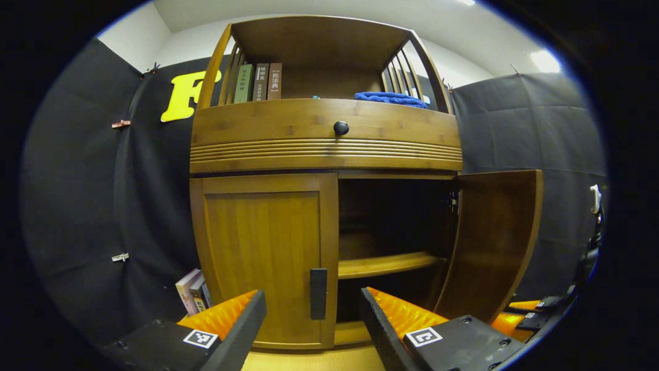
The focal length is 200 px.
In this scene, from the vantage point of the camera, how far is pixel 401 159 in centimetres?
34.9

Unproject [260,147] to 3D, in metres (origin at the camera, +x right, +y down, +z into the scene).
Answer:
(-0.117, -0.077, 0.323)

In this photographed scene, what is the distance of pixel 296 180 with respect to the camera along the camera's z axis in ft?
1.097

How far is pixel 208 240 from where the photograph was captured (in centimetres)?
31.1

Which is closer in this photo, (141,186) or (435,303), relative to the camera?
(435,303)

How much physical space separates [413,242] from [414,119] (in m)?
0.386

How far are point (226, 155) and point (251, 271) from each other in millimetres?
255

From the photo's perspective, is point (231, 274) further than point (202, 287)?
No

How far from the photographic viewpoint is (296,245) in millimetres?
343

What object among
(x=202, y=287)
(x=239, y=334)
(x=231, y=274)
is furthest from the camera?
(x=202, y=287)

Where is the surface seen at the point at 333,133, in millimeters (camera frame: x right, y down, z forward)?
(8, -105, 338)

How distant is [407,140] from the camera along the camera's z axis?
352 millimetres

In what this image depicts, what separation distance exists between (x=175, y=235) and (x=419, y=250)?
93.5 cm

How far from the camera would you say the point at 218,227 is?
0.319m

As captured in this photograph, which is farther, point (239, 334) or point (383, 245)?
point (383, 245)

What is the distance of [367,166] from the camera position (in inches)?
13.47

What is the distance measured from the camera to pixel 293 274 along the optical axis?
1.128ft

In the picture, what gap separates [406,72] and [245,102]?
543 millimetres

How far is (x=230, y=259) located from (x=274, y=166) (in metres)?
0.222

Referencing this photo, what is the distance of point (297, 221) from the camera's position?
0.342 metres

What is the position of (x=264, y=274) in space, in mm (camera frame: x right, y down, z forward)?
(-125, 198, 335)

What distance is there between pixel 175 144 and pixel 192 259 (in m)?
0.588

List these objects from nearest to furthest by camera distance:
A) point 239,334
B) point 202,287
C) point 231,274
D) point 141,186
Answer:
point 239,334 → point 231,274 → point 202,287 → point 141,186
